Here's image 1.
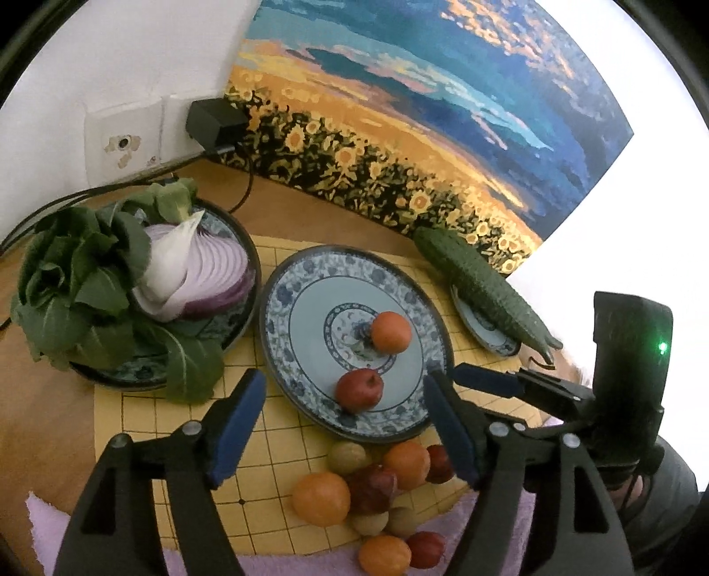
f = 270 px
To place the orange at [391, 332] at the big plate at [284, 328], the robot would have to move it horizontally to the left in the image.
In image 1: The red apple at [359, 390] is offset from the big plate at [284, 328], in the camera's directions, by 0.052 meters to the right, 0.036 meters down and 0.027 meters back.
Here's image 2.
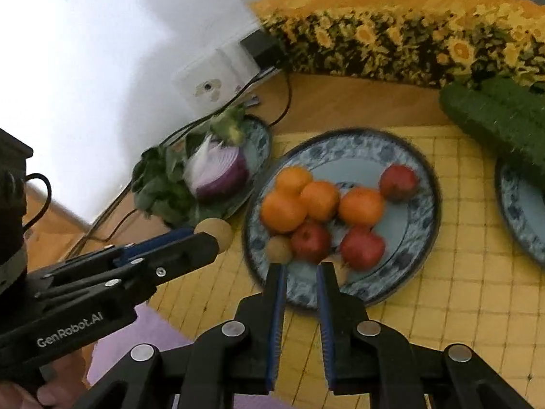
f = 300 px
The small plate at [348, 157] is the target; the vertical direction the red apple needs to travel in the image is up.
